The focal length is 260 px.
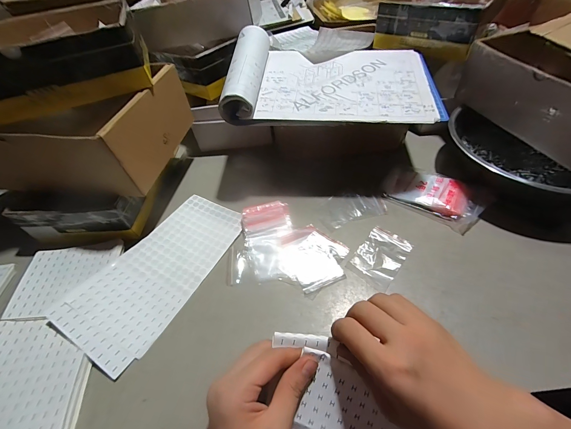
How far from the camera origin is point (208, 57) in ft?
1.583

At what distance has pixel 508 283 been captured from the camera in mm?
340

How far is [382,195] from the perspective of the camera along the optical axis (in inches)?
17.45

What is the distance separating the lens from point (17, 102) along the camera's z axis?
333 millimetres

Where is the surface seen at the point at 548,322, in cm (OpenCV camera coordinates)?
(30.4, 12.5, 30.6)

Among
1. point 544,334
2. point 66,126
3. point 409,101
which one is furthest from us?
point 66,126

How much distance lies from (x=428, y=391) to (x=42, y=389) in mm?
383

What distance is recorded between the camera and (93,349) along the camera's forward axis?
0.311 meters

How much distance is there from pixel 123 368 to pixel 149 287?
99 millimetres

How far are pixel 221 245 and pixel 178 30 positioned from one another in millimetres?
492

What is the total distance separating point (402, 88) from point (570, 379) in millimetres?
415

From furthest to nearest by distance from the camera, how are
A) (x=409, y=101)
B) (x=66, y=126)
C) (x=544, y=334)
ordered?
1. (x=66, y=126)
2. (x=409, y=101)
3. (x=544, y=334)

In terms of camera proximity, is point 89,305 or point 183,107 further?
point 183,107

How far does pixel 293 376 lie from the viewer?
236mm

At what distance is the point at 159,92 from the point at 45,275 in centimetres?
31.5

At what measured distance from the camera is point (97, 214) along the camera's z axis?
15.01 inches

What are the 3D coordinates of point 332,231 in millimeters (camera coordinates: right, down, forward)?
(72, 26, 405)

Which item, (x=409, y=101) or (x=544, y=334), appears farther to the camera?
(x=409, y=101)

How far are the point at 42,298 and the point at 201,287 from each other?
0.217 metres

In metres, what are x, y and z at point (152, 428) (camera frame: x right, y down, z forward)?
(-0.138, 0.221, 0.274)

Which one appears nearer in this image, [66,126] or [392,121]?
[392,121]

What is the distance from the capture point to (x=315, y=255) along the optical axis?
1.220ft

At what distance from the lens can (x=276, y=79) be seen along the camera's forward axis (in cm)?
44.9
